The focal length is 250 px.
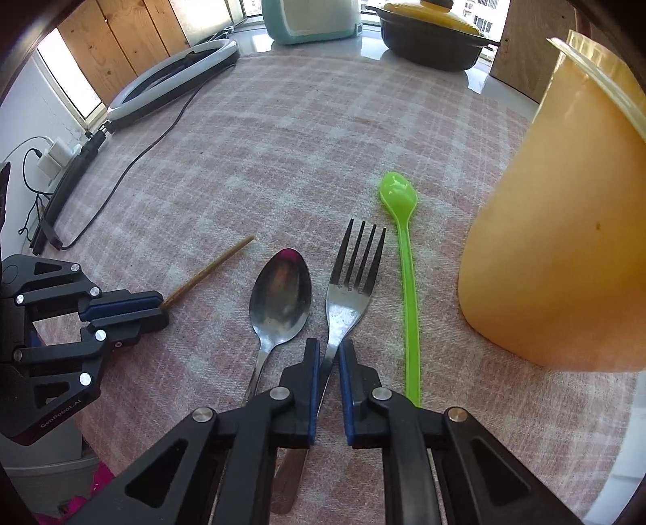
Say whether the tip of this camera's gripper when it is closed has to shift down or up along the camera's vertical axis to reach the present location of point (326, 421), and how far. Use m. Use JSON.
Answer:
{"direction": "down", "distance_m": 0.038}

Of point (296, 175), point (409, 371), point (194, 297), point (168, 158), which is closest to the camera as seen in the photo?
point (409, 371)

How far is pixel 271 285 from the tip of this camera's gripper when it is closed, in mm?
45

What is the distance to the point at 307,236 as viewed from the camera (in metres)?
0.149

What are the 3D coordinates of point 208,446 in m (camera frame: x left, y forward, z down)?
(0.033, 0.053, 0.047)

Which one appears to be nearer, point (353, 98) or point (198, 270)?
point (198, 270)

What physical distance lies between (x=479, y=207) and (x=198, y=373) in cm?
21.8

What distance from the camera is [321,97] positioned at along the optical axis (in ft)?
0.643

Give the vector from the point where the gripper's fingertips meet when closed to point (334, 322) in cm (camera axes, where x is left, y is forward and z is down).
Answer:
(-0.4, 0.2, -1.5)

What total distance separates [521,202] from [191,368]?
0.606 feet

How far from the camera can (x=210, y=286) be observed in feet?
0.471

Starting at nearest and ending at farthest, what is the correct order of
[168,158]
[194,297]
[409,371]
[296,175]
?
[409,371], [194,297], [296,175], [168,158]

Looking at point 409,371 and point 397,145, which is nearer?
point 409,371

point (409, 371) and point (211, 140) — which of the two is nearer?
point (409, 371)

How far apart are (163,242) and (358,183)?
0.489 feet

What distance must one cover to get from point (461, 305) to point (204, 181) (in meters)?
0.203

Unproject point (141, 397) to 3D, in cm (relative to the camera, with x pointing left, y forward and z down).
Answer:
(12.7, 12.3, 8.0)

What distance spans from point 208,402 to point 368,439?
0.103 m

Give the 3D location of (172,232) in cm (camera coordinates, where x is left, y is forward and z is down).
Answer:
(11.4, 15.8, -3.6)

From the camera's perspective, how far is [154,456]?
0.042 metres

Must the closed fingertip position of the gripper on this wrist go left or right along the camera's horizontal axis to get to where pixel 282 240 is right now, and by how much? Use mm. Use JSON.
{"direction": "left", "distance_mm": 27}

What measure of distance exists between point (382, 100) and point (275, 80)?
0.427 feet

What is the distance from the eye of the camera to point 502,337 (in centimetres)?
10.4

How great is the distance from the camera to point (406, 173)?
0.160 m

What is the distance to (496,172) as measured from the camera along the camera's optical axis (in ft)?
0.522

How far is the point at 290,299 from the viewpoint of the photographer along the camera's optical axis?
0.426 ft

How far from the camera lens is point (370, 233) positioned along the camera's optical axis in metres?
0.147
